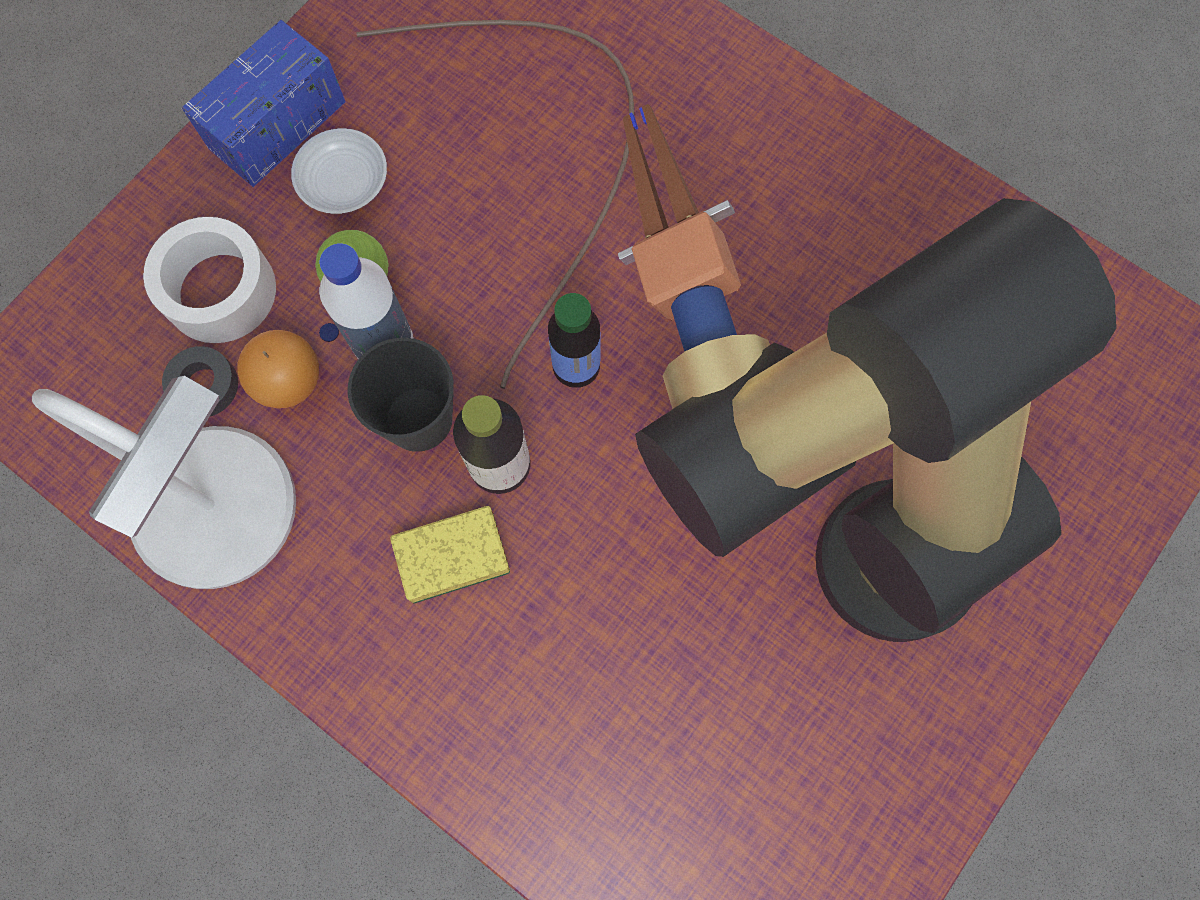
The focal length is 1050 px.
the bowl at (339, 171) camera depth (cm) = 103
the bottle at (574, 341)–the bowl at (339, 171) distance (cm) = 34
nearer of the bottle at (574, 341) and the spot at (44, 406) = spot at (44, 406)
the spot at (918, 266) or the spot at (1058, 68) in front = spot at (918, 266)
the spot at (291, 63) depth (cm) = 98
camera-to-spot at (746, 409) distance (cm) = 68
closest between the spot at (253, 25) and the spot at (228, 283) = spot at (228, 283)
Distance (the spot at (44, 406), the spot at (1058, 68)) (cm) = 178
